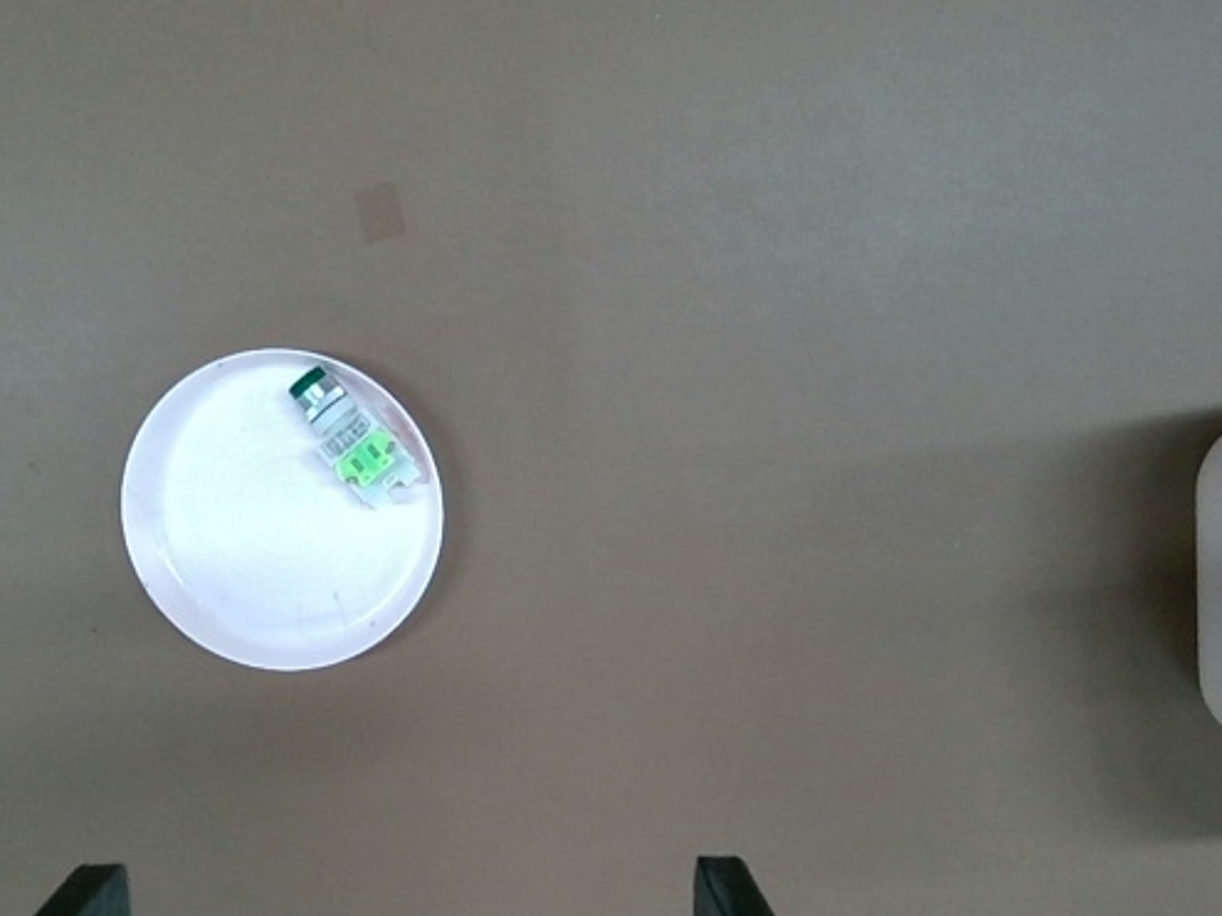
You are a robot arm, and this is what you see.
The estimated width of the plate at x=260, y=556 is 18.6 centimetres.
